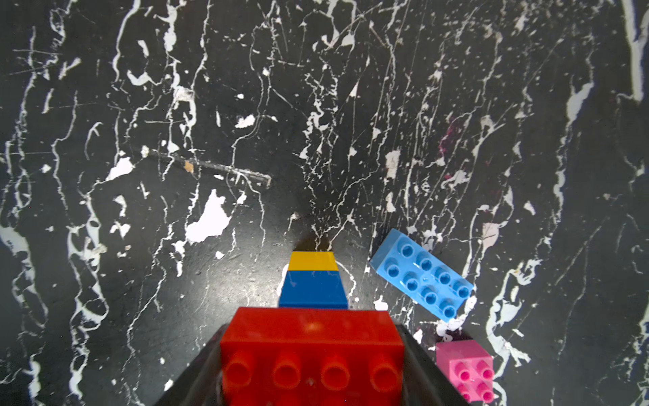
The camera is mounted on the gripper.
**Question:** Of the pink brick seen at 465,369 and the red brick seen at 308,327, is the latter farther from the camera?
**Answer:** No

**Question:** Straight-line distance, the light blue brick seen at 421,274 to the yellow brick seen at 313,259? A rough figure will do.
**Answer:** About 8 cm

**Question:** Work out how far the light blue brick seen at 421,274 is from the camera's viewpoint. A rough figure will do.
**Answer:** About 16 cm

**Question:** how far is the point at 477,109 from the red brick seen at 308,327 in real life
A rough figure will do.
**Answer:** About 18 cm

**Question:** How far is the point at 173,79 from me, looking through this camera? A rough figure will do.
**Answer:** About 16 cm

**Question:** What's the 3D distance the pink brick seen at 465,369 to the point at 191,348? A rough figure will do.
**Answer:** About 21 cm

